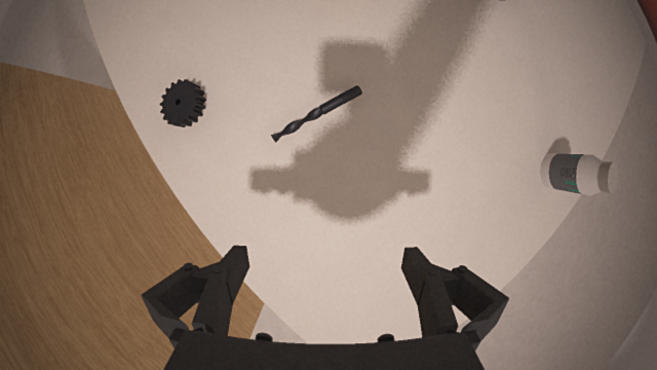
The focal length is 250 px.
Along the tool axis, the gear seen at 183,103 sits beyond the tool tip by 10.3 centimeters.
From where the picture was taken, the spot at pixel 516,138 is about 21.9 centimeters away.
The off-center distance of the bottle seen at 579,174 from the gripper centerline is 25.1 centimeters right.
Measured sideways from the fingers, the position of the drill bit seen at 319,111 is 0.5 centimeters left.
